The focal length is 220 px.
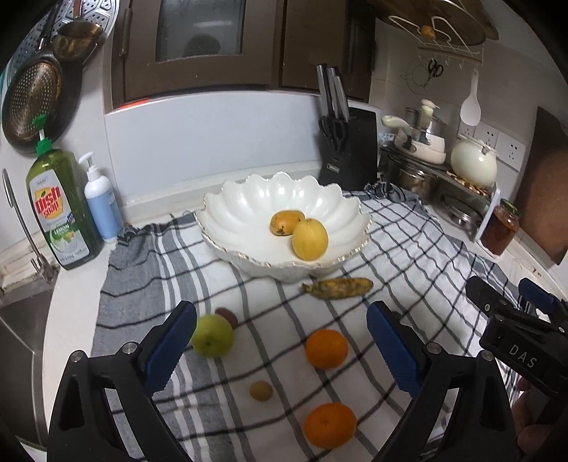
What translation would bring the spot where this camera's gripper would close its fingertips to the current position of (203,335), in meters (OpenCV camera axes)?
(-0.078, 0.059, 0.064)

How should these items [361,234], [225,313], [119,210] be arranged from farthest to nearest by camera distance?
[119,210] > [361,234] > [225,313]

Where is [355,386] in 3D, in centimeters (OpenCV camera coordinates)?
(8.1, 15.9, 19.1)

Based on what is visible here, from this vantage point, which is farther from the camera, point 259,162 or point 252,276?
point 259,162

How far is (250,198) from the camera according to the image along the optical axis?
0.434 m

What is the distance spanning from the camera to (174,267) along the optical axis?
31.8cm

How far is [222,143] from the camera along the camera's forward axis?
43.4 centimetres

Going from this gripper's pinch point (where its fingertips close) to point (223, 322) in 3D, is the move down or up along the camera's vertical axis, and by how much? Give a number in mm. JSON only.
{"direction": "down", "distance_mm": 49}

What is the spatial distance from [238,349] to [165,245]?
0.777 ft

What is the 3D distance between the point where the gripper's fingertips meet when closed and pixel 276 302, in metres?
0.159

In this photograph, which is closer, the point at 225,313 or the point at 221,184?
the point at 225,313

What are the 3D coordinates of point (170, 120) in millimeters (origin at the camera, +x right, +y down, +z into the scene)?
(-220, -240, 347)

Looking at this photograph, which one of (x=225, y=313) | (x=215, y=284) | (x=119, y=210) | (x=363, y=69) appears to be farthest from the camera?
(x=363, y=69)

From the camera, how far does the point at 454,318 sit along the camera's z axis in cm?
25.2

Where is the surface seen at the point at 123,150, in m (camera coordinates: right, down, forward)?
(-0.316, -0.182, 0.326)

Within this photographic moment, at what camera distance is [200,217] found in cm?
31.7

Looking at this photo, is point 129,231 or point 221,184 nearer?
point 129,231

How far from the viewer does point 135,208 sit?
39.4 cm

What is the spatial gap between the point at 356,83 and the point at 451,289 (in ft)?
2.173

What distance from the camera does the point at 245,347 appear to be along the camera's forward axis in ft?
0.746

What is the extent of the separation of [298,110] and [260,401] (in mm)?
564

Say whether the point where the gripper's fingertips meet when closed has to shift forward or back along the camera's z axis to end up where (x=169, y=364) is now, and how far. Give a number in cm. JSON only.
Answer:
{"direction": "back", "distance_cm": 5.8}

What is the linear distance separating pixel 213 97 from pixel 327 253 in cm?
38.0

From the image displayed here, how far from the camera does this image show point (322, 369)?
0.210 metres

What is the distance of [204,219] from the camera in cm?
33.1

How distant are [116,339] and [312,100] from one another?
620mm

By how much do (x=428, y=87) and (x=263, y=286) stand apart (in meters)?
0.766
